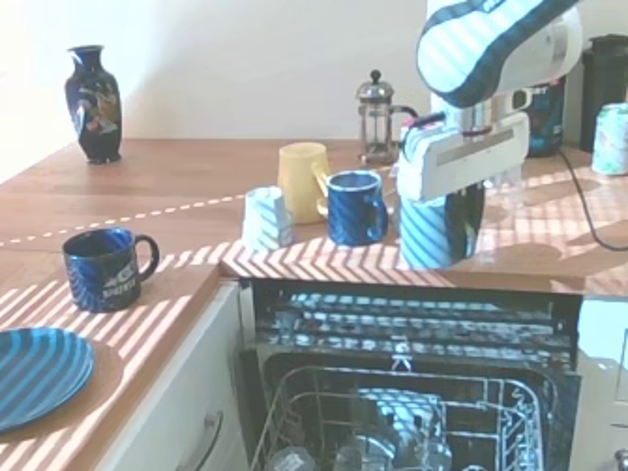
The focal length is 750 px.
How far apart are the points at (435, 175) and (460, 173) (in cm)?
4.2
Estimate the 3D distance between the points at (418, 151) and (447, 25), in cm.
16.7
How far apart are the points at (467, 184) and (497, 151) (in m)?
0.06
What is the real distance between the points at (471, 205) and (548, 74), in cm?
21.3
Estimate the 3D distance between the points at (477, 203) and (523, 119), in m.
0.12
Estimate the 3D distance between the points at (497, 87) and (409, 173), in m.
0.16
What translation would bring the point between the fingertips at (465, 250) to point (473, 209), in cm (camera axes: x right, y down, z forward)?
0.1, -5.2, -3.0
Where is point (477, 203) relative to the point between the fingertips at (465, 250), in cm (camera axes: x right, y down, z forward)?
0.6, -5.9, -2.9
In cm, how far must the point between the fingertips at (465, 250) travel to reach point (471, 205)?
6.6
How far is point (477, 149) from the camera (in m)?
0.89
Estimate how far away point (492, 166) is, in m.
0.92
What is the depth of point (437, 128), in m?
0.86
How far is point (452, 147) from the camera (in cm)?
86.8
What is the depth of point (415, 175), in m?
0.85
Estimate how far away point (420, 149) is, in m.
0.84
